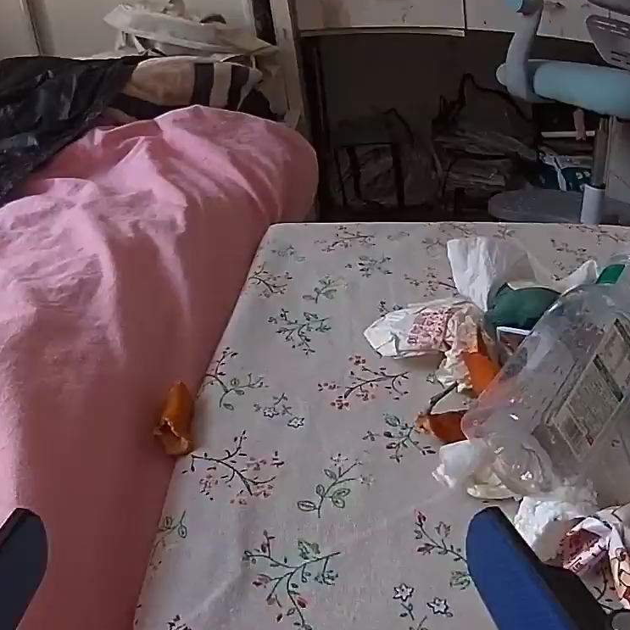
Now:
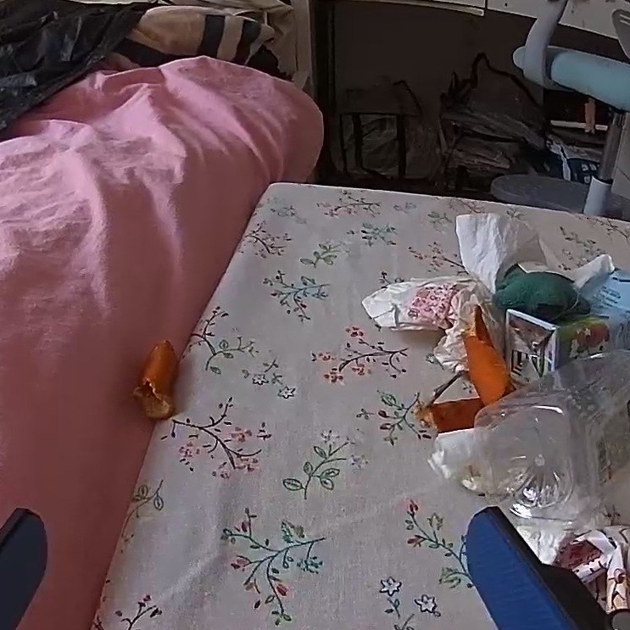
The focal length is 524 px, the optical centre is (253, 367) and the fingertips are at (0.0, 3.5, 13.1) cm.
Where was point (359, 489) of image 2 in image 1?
[369, 506]
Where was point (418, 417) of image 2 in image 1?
[421, 433]
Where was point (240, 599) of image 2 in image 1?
[263, 613]
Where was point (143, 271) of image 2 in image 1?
[154, 319]
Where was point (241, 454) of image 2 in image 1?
[257, 482]
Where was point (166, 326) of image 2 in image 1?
[180, 368]
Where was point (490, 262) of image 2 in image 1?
[481, 284]
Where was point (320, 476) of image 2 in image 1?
[332, 497]
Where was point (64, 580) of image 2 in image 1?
[98, 607]
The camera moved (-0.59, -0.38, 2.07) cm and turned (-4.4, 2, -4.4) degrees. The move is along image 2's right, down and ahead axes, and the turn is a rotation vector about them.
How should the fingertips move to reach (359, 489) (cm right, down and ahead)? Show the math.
Same point in image 1: (369, 506)
Lens distortion: small
With the camera's turn undone = (369, 506) rotated by (4.4, -2, 4.4) degrees = (339, 470)
Shift in x = 339 − 359 = -20 px
Pixels from centre = 339 − 253 = 86 px
Depth = (focal length × move right − pixels from centre × move ahead) ÷ shift = (524 × (-0.59) − 86 × 2.07) ÷ (-20) = (-309.16 − 178.02) ÷ (-20) = -487.18 ÷ (-20) = 24.4 cm
Right of the camera ≈ 5.1 cm
Down from the camera ≈ 5.9 cm
Offset = (right, down, depth) − fingertips = (5.1, 5.9, 24.4) − (0.0, 3.5, 13.1) = (5.1, 2.4, 11.3) cm
If I closed now, would that point be between the fingertips? no
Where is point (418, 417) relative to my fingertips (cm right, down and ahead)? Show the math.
Same point in image 1: (421, 433)
Lens distortion: small
With the camera's turn undone = (421, 433) rotated by (4.4, -2, 4.4) degrees = (396, 404)
Shift in x = 396 − 418 = -22 px
Pixels from centre = 396 − 253 = 143 px
Depth = (focal length × move right − pixels from centre × move ahead) ÷ shift = (524 × (-0.59) − 143 × 2.07) ÷ (-22) = (-309.16 − 296.01) ÷ (-22) = -605.17 ÷ (-22) = 27.5 cm
Right of the camera ≈ 9.0 cm
Down from the camera ≈ 2.7 cm
Offset = (right, down, depth) − fingertips = (9.0, 2.7, 27.5) − (0.0, 3.5, 13.1) = (9.0, -0.8, 14.4) cm
If I closed now, would that point be between the fingertips? no
